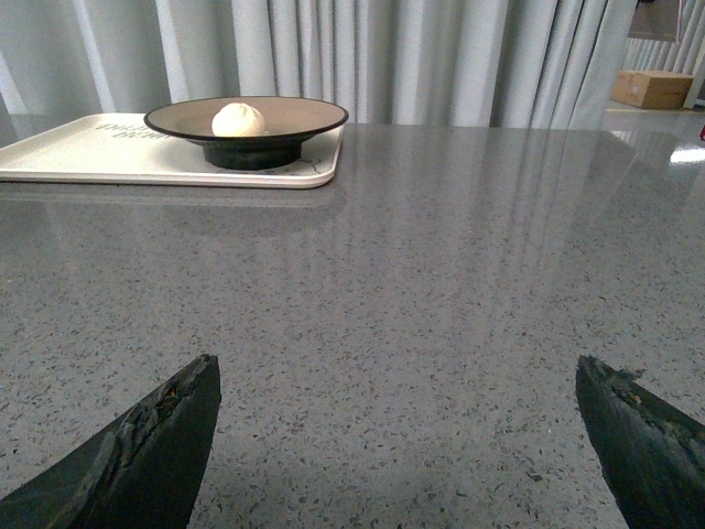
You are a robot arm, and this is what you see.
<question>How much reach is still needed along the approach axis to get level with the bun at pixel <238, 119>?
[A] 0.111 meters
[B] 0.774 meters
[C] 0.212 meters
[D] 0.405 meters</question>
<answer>D</answer>
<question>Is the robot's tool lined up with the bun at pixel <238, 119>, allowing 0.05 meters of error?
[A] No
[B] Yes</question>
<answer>A</answer>
